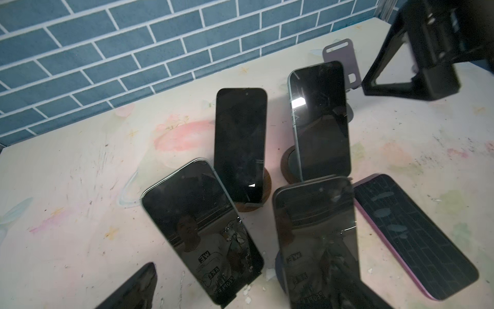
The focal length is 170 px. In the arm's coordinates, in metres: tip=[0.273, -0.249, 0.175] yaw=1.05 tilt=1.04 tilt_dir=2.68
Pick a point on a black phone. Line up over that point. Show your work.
Black phone: pixel (316, 83)
Where the gripper would land: (248, 280)
Error right in the image: about 0.099 m
Error up in the image: about 0.201 m
Image right, in the arm's axes = (cos(yaw), sin(yaw)) = (cos(1.05), sin(1.05)) = (0.498, 0.867)
Image up, in the arm's axes = (-sin(yaw), cos(yaw)) = (-0.867, 0.498)
Move = error right * image right + error up * image up = 0.099 * (0.498, 0.867) + 0.201 * (-0.867, 0.498) = (-0.125, 0.186) m
Target = tip + move = (0.273, -0.249) + (-0.125, 0.186) = (0.148, -0.063) m
Length of the move = sqrt((-0.125)^2 + 0.186^2) = 0.224 m
Lined up to begin with (within 0.02 m)? 0.224 >= 0.02, so no
